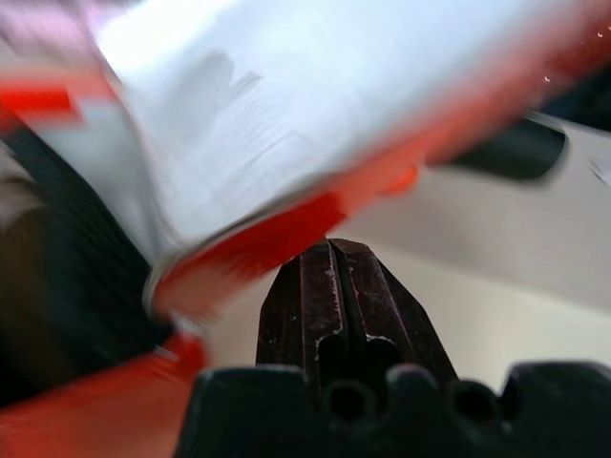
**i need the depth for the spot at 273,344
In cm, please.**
6.0 cm

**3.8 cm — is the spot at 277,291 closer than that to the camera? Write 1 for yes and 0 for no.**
0

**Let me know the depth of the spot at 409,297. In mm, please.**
70 mm

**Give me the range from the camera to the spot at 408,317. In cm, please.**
6.6 cm

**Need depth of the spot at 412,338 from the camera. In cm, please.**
6.2 cm

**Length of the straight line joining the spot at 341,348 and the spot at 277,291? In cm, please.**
1.7 cm

